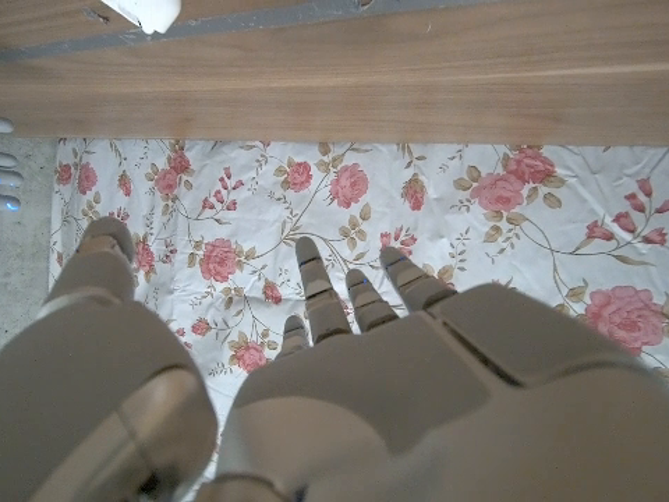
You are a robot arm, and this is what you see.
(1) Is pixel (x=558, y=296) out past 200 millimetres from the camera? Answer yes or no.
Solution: yes
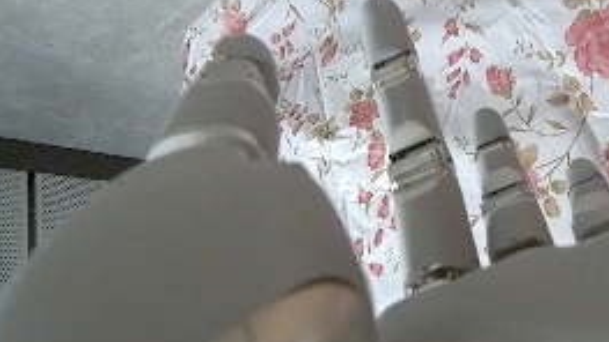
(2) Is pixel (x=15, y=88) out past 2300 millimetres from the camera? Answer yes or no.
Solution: no
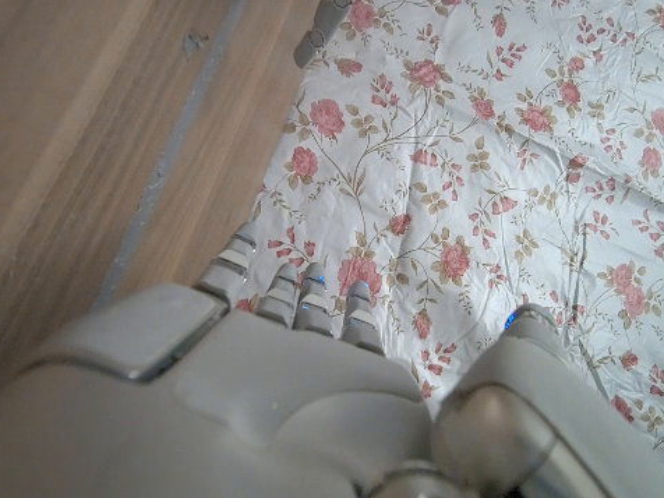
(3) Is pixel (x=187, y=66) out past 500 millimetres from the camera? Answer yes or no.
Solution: no
